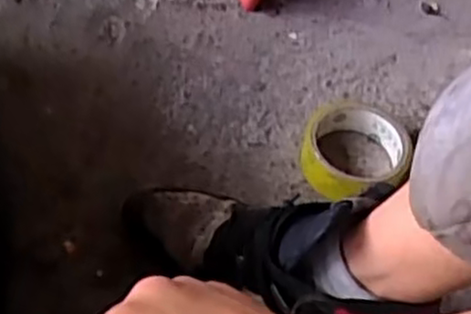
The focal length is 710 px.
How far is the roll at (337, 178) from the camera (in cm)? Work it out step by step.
Opposite edges: (299, 152), (412, 151)
True size ≈ 10.8 cm
Size in pixels = √((412 − 299)² + (152 − 151)²) = 113 px
Depth = focal length × true size / size in pixels = 710 × 10.8 / 113 = 67.9 cm
